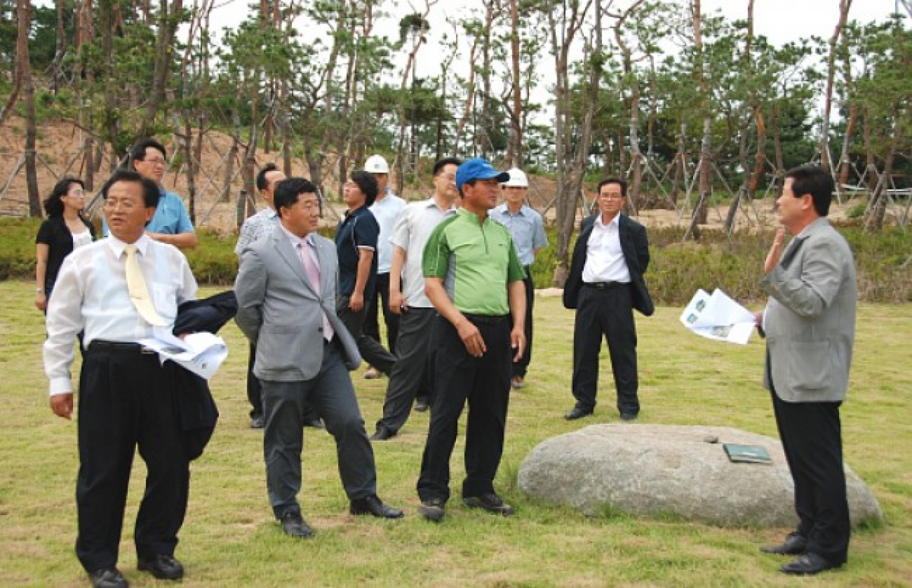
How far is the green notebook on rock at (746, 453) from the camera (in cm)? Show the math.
Edges: (725, 452), (769, 453)
Real size ≈ 21.0 cm
Size in the image = sqrt((769 - 725)^2 + (453 - 452)^2) = 44 px
Focal length ≈ 960 px
Distance from the camera = focal length * real size / size in the image = 960 * 21.0 / 44 = 458.2 cm
